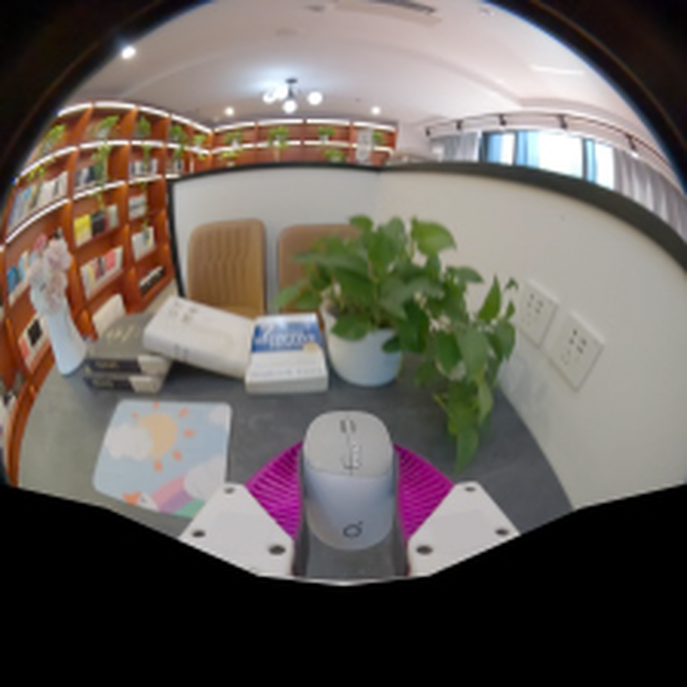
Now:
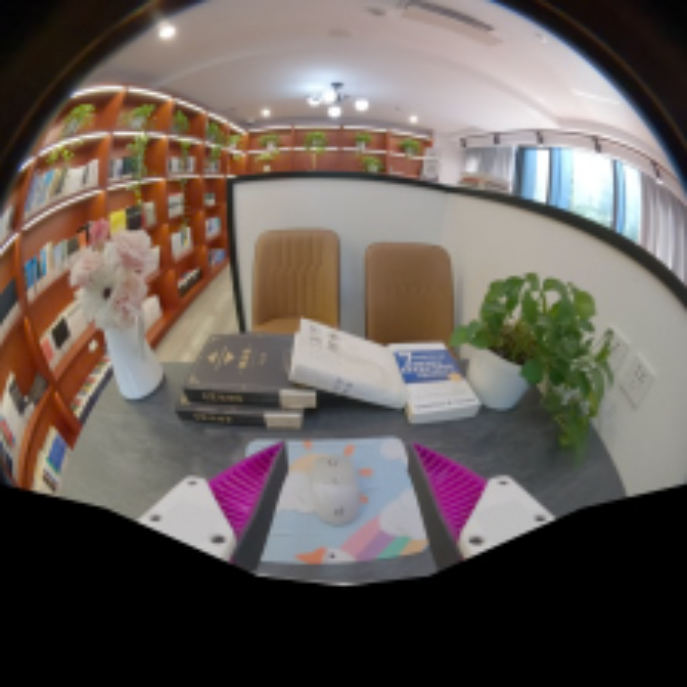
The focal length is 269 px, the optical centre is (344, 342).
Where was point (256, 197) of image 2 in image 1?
[194, 194]
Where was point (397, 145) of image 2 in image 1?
[359, 137]
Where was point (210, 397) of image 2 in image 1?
[99, 365]
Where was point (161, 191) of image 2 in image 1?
[122, 195]
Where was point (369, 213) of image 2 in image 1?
[297, 199]
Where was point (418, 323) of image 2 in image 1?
hidden
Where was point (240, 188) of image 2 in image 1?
[179, 187]
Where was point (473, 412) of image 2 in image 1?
[323, 385]
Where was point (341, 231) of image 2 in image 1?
[269, 219]
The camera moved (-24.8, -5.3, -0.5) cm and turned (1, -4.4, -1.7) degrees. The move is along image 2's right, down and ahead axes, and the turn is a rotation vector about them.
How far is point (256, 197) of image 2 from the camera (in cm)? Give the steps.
In image 1: (194, 194)
Lens distortion: too large to triangulate
Depth by eye ≈ 116.2 cm
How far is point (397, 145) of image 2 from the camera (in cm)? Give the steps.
In image 1: (359, 137)
Lens distortion: too large to triangulate
Depth by eye ≈ 350.7 cm
